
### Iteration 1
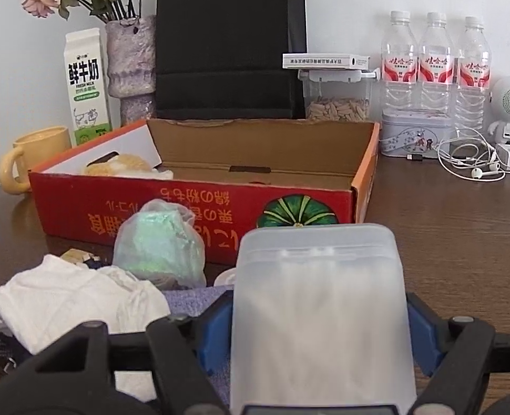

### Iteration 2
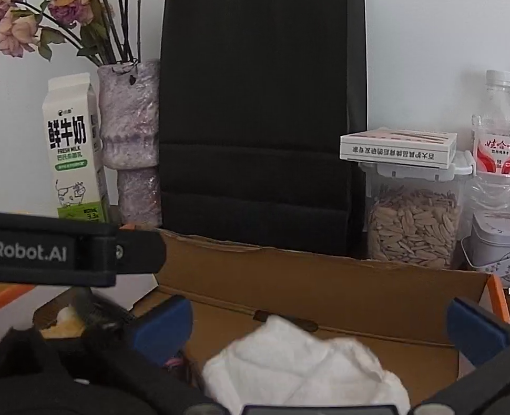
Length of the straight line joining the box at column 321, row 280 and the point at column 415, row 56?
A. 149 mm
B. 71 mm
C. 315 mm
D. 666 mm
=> C.
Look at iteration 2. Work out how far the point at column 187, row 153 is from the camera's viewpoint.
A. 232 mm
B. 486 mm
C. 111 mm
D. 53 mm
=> B.
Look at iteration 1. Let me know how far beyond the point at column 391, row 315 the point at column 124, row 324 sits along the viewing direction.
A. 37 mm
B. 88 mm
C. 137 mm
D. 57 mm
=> D.
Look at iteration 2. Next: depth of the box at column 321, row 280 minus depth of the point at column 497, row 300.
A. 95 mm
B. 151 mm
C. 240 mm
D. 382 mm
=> A.
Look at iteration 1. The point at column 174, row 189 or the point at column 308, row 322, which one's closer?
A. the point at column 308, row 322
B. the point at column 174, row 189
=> A.
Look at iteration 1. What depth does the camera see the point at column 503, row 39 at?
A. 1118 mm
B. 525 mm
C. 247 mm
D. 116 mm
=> B.
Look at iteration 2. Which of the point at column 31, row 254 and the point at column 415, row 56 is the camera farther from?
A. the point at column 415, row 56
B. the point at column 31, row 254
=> A.
